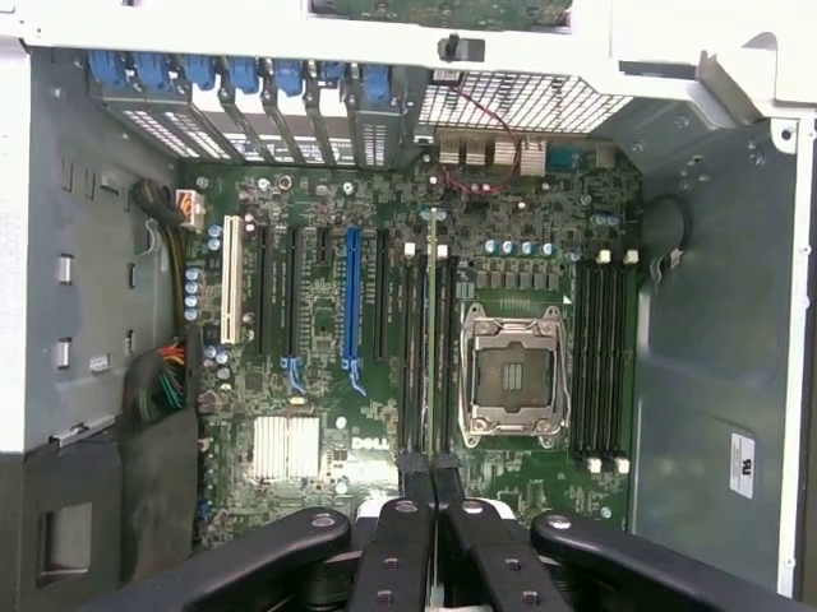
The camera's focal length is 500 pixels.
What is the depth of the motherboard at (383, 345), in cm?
35.3
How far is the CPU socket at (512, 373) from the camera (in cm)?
35.8
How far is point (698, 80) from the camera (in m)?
0.227
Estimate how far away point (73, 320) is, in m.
0.233
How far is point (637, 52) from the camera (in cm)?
22.5
